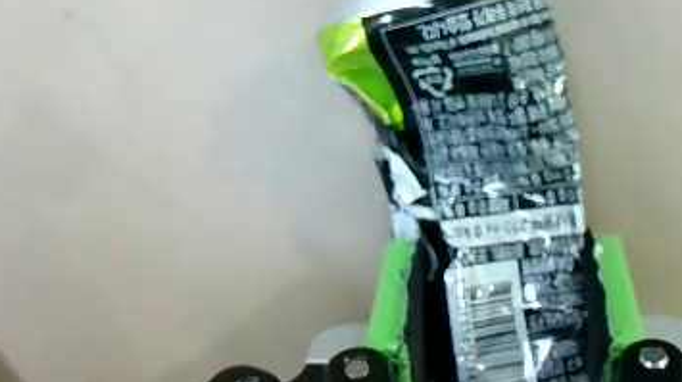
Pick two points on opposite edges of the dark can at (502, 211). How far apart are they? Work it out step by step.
Physical size ~ 3.9 cm
Edges: (396, 237), (580, 193)
Apparent size = sqrt((580 - 396)**2 + (237 - 193)**2) = 189 px
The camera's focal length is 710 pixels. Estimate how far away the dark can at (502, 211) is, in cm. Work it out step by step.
Depth = focal length * physical size / apparent size = 710 * 3.9 / 189 = 14.7 cm
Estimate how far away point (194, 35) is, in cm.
17.8
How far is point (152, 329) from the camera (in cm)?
18.0
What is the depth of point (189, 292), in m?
0.180
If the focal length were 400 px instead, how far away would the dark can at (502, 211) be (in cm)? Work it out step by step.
Depth = focal length * physical size / apparent size = 400 * 3.9 / 189 = 8.3 cm
